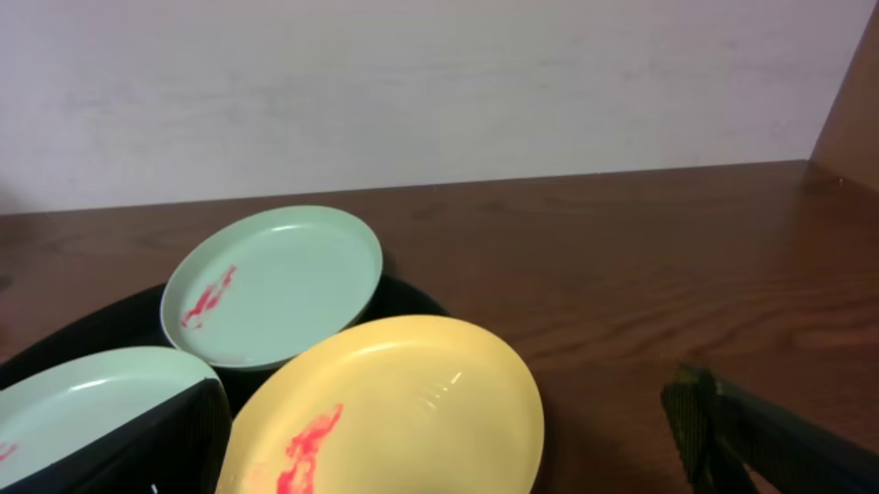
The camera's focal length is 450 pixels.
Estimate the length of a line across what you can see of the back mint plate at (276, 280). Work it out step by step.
Physical size ~ 17.9 cm
Edges: (168, 337), (373, 234)
Apparent size = sqrt((373 - 168)**2 + (337 - 234)**2) = 229 px
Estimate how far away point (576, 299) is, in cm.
38.0
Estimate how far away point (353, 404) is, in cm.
28.4
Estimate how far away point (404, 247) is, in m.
0.470
